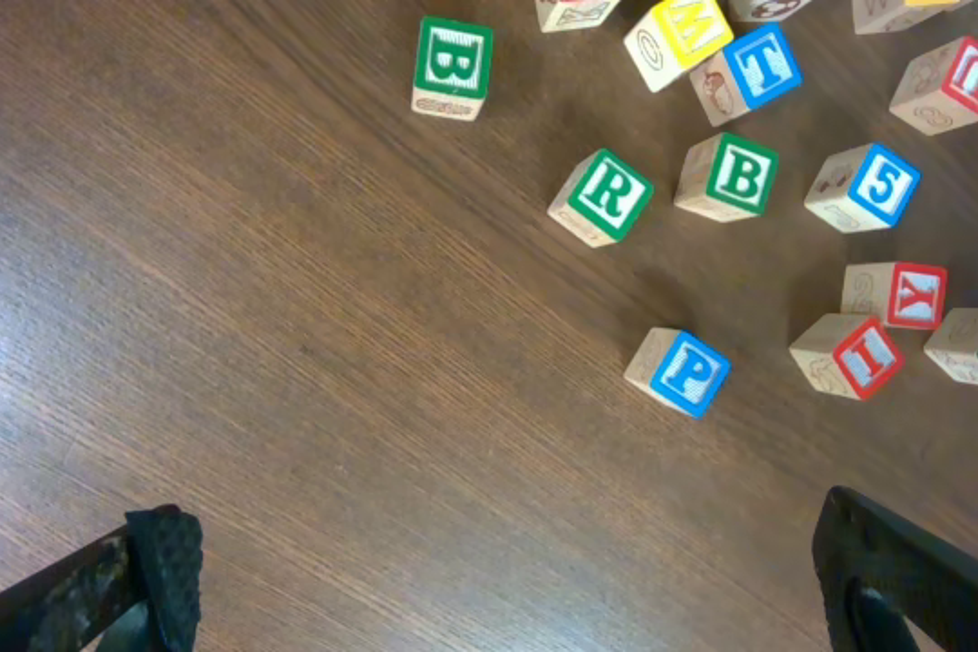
the wooden block near (844,352) breadth ... 4 centimeters
the green block near (455,51) z distance from camera ... 24 centimeters
the yellow block near (692,46) depth estimate ... 26 centimeters
